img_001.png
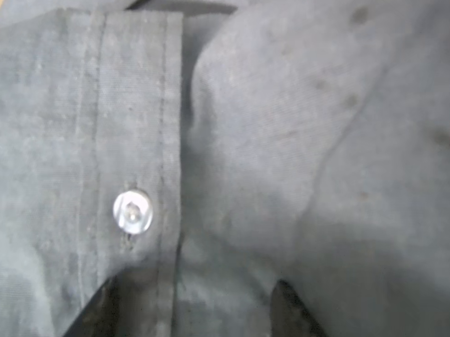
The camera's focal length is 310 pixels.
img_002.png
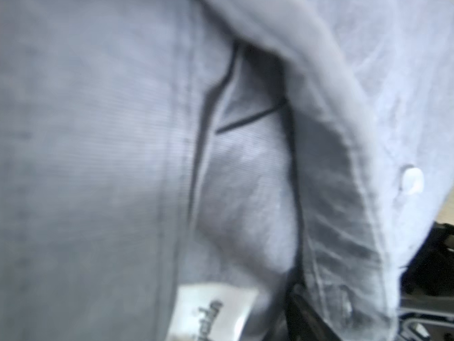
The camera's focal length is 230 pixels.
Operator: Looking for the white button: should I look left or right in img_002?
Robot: right
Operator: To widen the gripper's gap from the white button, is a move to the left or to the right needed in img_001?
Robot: right
